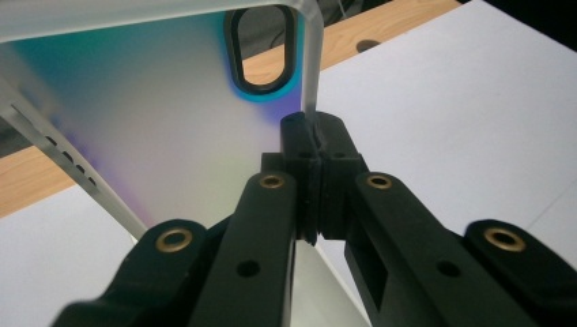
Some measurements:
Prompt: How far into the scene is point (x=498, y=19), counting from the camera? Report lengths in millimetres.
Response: Depth: 502 mm.

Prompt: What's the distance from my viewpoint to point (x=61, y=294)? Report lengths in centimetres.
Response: About 24.6 cm from the camera.

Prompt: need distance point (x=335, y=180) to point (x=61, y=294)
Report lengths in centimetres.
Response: About 27.8 cm, straight-line.

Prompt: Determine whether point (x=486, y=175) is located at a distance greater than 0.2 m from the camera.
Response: Yes.

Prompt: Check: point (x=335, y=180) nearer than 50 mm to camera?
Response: No.

